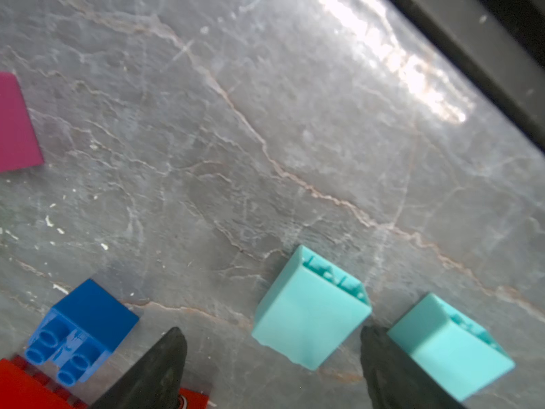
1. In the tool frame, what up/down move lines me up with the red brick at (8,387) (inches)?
down by 2.4 in
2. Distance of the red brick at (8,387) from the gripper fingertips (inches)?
6.6 in
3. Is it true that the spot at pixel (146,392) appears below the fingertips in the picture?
yes
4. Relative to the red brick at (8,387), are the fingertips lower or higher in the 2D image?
higher
